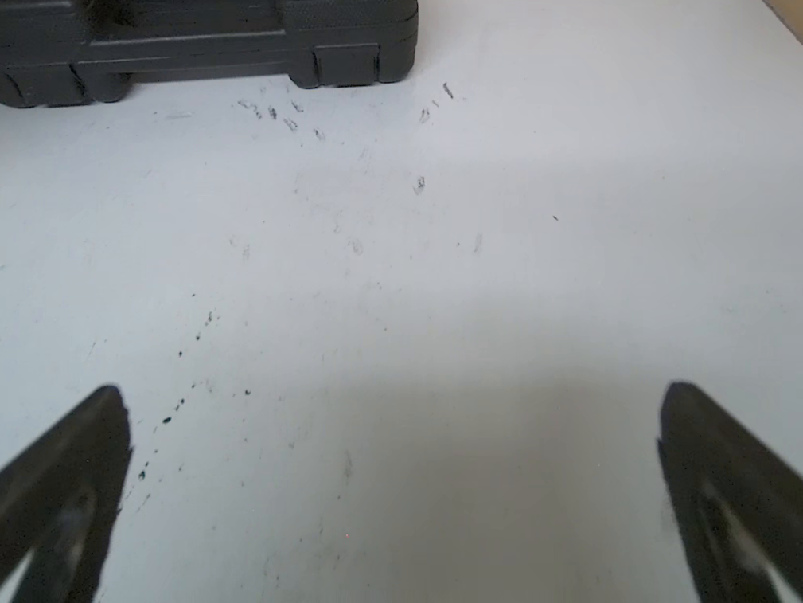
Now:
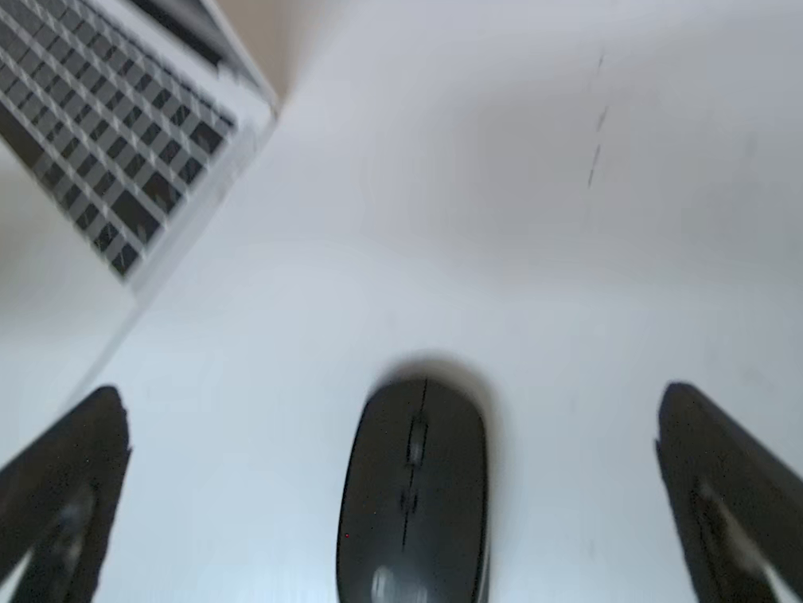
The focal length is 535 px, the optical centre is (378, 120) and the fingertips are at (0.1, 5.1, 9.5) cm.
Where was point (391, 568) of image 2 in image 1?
out of view
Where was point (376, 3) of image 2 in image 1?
out of view
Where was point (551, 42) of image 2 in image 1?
[152, 299]
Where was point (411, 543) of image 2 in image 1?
out of view
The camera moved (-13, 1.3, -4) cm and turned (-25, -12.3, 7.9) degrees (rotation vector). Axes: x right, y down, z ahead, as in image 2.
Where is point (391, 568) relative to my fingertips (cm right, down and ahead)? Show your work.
Match in image 1: out of view, so can't triangulate
Depth by eye: about 19.5 cm
Right of the camera: about 0.5 cm
Down from the camera: about 15.2 cm
Offset = (right, down, depth) - fingertips = (0.5, 15.2, 19.5) - (0.1, 5.1, 9.5) = (0.4, 10.1, 10.0) cm
Between the fingers? no
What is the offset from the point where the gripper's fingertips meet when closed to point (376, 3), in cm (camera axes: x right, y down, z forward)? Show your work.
Match in image 1: out of view, so can't triangulate
Depth by eye: about 31.7 cm
Right of the camera: about -0.1 cm
Down from the camera: about -6.4 cm
Offset = (right, down, depth) - fingertips = (-0.1, -6.4, 31.7) - (0.1, 5.1, 9.5) = (-0.2, -11.5, 22.2) cm
Between the fingers? no
